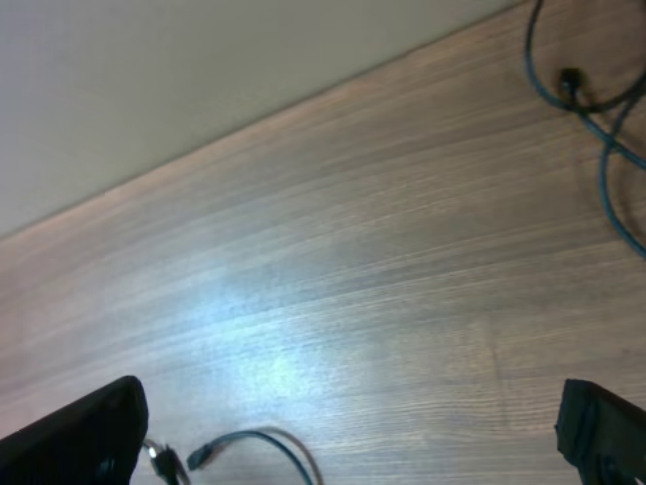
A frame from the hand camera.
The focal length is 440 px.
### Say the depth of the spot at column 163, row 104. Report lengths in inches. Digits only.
19.6

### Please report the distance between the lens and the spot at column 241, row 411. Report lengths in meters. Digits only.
0.479

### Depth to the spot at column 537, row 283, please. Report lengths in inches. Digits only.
14.1

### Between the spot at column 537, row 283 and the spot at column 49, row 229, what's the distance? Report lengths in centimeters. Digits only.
70.3

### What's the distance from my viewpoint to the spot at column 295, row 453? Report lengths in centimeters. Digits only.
43.9

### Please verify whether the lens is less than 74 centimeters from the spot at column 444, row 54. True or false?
true

